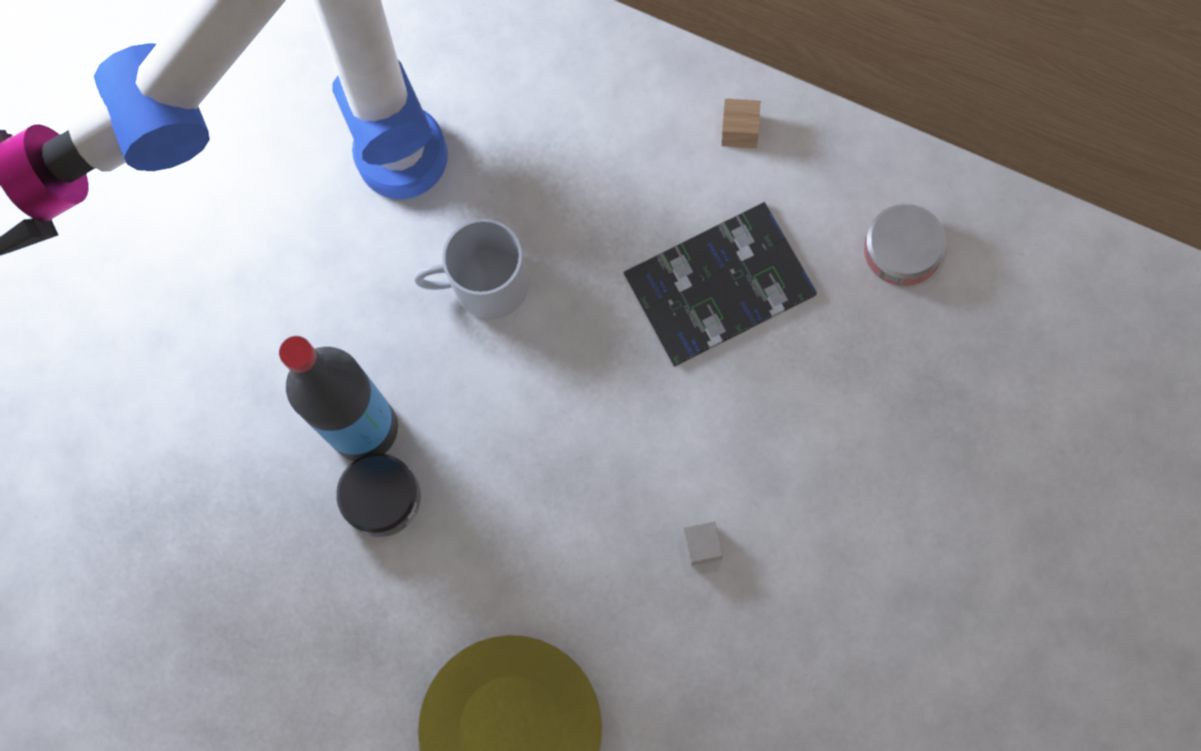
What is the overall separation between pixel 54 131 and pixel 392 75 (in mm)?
323

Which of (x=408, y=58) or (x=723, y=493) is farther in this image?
(x=408, y=58)

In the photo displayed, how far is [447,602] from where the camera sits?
5.251 feet

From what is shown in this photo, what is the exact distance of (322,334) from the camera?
1.684 metres

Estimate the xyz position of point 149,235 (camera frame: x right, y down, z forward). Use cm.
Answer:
(-50.8, -15.8, 172.5)

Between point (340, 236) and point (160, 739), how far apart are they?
571mm

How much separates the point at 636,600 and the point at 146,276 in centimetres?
65.7

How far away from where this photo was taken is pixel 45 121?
1768 millimetres

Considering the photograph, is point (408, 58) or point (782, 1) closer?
point (408, 58)

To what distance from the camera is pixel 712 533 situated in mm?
1578

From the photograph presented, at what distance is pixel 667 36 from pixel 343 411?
60.8cm

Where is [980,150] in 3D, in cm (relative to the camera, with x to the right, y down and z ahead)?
(58.3, -34.5, 234.5)

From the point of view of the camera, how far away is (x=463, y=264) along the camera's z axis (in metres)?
1.692

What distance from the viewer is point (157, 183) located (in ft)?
5.712

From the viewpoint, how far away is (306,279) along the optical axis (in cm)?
170.2

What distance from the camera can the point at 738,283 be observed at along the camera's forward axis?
1.665 metres

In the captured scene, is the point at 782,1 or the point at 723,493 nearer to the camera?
the point at 723,493
